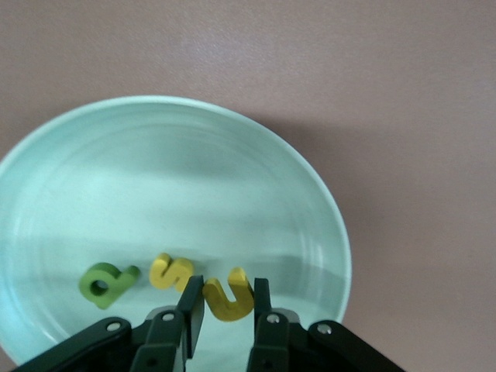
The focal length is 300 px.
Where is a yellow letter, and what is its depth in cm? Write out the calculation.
Location: (167, 273)
Opposite edges: (167, 287), (174, 259)
Size in pixels = √((174 − 167)² + (287 − 259)²) = 29 px
Actual size ≈ 1.7 cm
Distance from the camera = focal length × actual size ÷ size in pixels = 300 × 1.7 ÷ 29 = 17.6 cm
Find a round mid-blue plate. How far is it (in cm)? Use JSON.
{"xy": [126, 180], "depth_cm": 16.6}
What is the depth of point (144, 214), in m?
0.172
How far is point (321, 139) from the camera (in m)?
0.170
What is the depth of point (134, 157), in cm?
16.3
